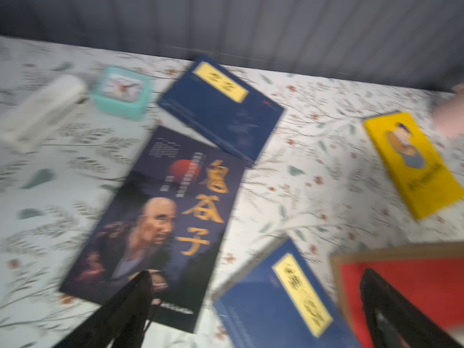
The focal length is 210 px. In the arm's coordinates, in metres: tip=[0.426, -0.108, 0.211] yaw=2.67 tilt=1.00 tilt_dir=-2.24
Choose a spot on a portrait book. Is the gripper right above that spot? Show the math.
Portrait book: at (160, 227)
Going straight down, the gripper lands at: (211, 282)
Gap right in the image: about -0.068 m
Gap up in the image: about 0.055 m
Image right, in the arm's axes = (cos(yaw), sin(yaw)) = (cos(2.67), sin(2.67)) = (-0.891, 0.454)
Image up, in the arm's axes = (-sin(yaw), cos(yaw)) = (-0.454, -0.891)
Move = gap right * image right + gap up * image up = -0.068 * (-0.891, 0.454) + 0.055 * (-0.454, -0.891) = (0.036, -0.080) m
New position = tip + move = (0.426, -0.108) + (0.036, -0.080) = (0.462, -0.188) m
Distance to move = sqrt(0.036^2 + (-0.080)^2) = 0.088 m
Lined up (within 0.02 m)? 0.088 >= 0.02, so no
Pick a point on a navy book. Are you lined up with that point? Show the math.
Navy book: at (229, 112)
Going straight down, the gripper lands at: (211, 282)
Gap right in the image: about 0.007 m
Gap up in the image: about 0.240 m
Image right, in the arm's axes = (cos(yaw), sin(yaw)) = (cos(2.67), sin(2.67)) = (-0.891, 0.454)
Image up, in the arm's axes = (-sin(yaw), cos(yaw)) = (-0.454, -0.891)
Move = gap right * image right + gap up * image up = 0.007 * (-0.891, 0.454) + 0.240 * (-0.454, -0.891) = (-0.115, -0.211) m
New position = tip + move = (0.426, -0.108) + (-0.115, -0.211) = (0.311, -0.319) m
Distance to move = sqrt((-0.115)^2 + (-0.211)^2) = 0.240 m
Lined up (within 0.02 m)? 0.240 >= 0.02, so no
